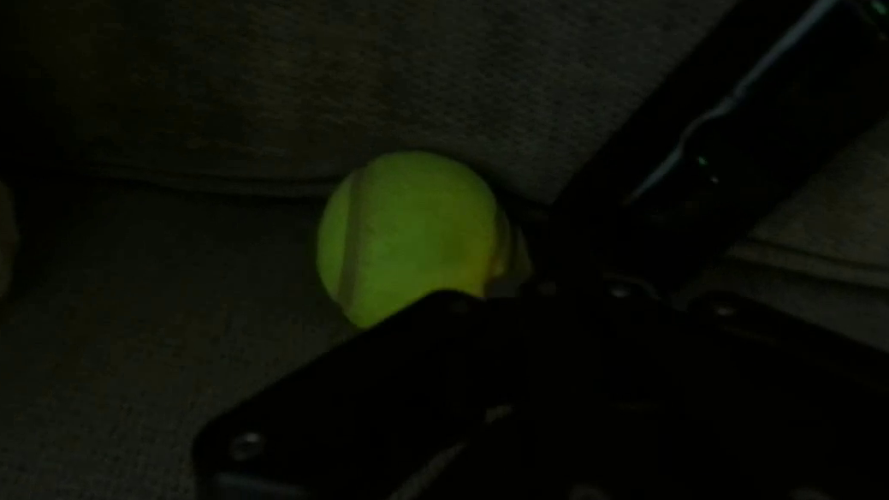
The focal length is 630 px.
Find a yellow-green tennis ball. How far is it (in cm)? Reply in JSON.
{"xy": [412, 229], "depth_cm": 17.9}
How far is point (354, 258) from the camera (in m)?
0.18
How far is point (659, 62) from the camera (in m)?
0.18
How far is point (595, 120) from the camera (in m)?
0.19
